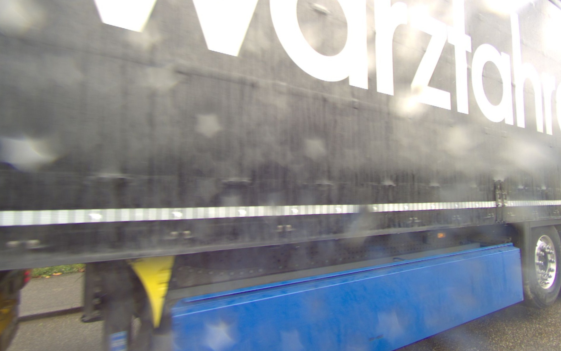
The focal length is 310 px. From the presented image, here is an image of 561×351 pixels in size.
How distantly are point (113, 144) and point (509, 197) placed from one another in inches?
135

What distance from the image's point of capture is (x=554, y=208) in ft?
12.1

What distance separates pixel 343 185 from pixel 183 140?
39.3 inches

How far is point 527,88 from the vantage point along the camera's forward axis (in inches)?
137

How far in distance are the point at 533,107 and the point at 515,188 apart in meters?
1.09

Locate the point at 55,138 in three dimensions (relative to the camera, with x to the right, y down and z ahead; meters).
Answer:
(-0.82, -0.13, 1.12)

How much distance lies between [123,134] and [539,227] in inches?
174

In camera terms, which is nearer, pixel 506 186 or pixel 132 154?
pixel 132 154

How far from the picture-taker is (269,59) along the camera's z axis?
1721mm

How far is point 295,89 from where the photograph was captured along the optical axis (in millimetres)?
1785

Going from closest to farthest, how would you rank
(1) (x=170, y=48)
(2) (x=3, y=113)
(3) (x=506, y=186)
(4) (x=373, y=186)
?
(2) (x=3, y=113) → (1) (x=170, y=48) → (4) (x=373, y=186) → (3) (x=506, y=186)

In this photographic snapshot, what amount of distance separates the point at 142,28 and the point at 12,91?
55cm

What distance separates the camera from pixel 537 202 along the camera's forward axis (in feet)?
11.0

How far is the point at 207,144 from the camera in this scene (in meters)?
1.51

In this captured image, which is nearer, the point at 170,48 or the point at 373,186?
the point at 170,48

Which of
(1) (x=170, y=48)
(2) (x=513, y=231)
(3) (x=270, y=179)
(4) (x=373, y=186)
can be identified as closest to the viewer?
(1) (x=170, y=48)

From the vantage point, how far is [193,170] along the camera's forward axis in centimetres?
146

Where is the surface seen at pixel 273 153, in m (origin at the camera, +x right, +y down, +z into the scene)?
(-0.04, -0.12, 1.69)

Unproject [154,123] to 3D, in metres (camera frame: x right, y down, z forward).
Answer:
(-0.57, -0.22, 1.38)

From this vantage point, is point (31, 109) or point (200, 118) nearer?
point (31, 109)

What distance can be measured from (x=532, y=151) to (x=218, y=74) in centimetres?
377

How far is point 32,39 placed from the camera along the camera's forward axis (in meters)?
1.15

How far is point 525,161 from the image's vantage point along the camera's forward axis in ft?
10.8
